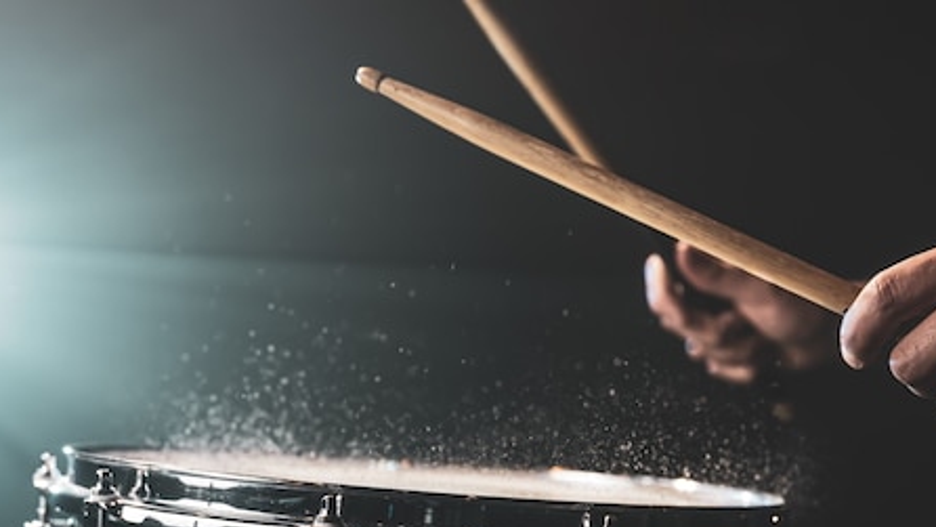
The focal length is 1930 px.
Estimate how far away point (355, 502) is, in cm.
90.6
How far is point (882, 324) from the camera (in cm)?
90.5
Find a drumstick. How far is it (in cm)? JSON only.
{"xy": [664, 219], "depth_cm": 98.6}
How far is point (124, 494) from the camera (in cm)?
95.7
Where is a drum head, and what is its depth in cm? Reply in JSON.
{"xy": [424, 504], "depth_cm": 90.5}
